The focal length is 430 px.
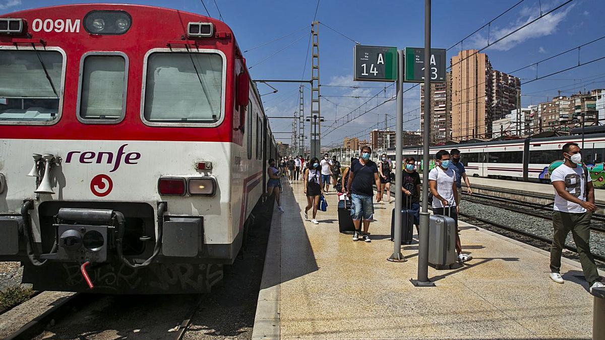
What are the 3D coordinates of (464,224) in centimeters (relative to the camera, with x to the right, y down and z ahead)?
(400, 135, 1058)

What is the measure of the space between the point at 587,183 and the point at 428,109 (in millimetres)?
2196

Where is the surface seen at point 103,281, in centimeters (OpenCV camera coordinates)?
(-201, 113, 431)

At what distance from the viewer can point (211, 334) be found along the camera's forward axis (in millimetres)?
4293

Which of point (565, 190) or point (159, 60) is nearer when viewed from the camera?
point (159, 60)

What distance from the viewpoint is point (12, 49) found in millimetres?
4000

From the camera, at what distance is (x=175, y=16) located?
4133mm

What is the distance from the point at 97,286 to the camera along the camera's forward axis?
4305mm

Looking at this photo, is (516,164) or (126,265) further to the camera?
(516,164)

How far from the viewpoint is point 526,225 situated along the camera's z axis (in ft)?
37.9

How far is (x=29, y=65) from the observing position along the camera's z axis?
404cm

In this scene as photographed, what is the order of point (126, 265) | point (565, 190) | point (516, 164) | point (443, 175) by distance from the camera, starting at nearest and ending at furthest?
point (126, 265), point (565, 190), point (443, 175), point (516, 164)

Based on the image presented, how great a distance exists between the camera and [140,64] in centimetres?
405

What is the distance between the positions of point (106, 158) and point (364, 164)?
4.72m

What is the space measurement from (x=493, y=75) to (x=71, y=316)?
267 ft

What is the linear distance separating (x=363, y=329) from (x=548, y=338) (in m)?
1.65

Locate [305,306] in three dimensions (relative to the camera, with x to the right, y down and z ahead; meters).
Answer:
(0.04, 1.46, 4.60)

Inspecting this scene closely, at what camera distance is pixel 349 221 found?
347 inches

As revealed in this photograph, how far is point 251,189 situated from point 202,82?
2.76 metres

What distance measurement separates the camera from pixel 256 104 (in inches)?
290

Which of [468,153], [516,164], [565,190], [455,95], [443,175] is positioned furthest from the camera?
[455,95]

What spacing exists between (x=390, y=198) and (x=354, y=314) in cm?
1261

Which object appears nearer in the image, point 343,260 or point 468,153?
point 343,260
